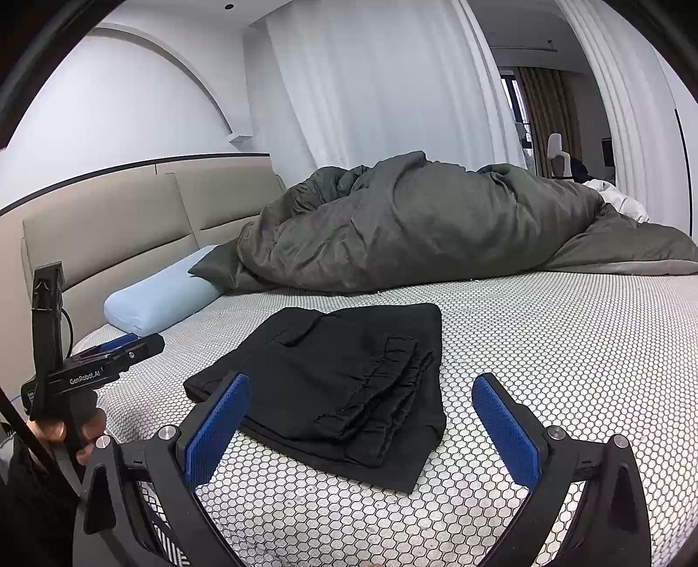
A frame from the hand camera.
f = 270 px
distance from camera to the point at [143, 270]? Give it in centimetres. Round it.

101 cm

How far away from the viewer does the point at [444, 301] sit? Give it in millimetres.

535 mm

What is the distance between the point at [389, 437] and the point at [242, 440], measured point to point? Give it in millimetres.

173 mm

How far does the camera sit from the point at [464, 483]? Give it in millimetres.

175 mm

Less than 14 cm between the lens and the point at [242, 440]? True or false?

false

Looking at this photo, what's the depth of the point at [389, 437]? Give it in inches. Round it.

9 in

